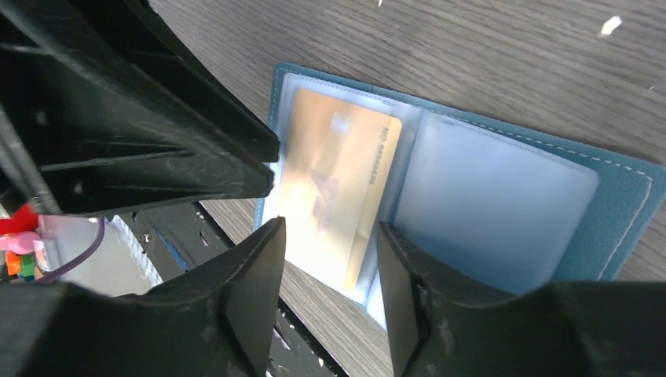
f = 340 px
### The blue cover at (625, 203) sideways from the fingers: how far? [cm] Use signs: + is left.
-9.0

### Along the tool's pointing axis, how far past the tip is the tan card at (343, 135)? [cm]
3.4

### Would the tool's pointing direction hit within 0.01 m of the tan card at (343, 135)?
No

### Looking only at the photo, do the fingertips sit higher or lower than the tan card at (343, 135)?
Lower

